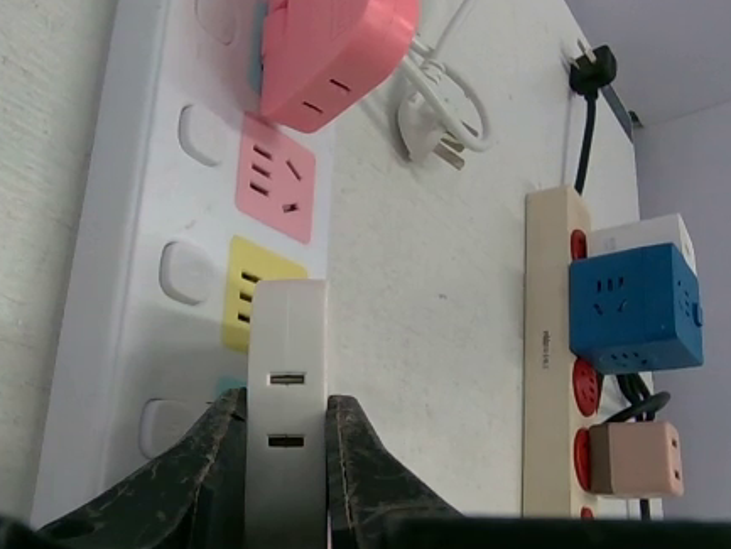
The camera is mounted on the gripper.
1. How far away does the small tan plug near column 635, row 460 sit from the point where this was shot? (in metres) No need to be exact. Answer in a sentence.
Along the camera's viewing axis, the small tan plug near column 635, row 460 is 0.37 metres out.
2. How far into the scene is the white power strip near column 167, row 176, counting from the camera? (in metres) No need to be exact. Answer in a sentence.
The range from the camera to the white power strip near column 167, row 176 is 0.18 metres.
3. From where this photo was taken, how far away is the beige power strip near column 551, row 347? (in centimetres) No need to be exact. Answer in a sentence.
The beige power strip near column 551, row 347 is at a depth of 40 centimetres.
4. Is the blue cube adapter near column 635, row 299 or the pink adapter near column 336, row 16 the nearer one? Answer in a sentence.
Between the blue cube adapter near column 635, row 299 and the pink adapter near column 336, row 16, the one more in the foreground is the pink adapter.
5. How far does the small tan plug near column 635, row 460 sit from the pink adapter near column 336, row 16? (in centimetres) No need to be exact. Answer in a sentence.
The Euclidean distance from the pink adapter near column 336, row 16 to the small tan plug near column 635, row 460 measures 31 centimetres.
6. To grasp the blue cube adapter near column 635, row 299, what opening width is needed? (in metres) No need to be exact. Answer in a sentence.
The blue cube adapter near column 635, row 299 measures 0.08 metres across.
